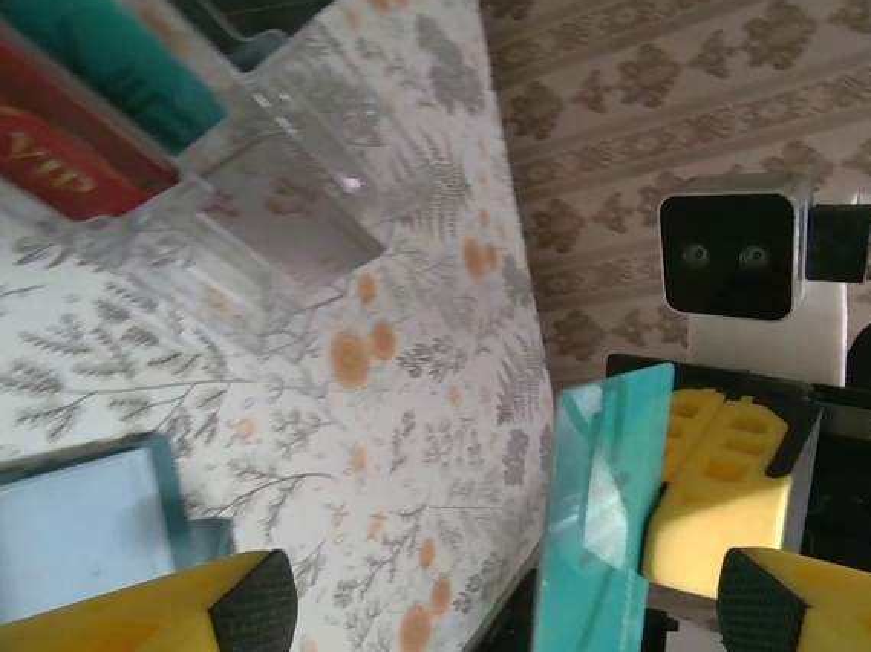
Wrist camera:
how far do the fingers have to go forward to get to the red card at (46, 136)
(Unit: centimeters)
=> about 14.9 cm
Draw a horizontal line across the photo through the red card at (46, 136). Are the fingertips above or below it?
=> below
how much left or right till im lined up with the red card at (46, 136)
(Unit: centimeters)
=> left by 15.9 cm
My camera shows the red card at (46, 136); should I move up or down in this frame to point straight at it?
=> up
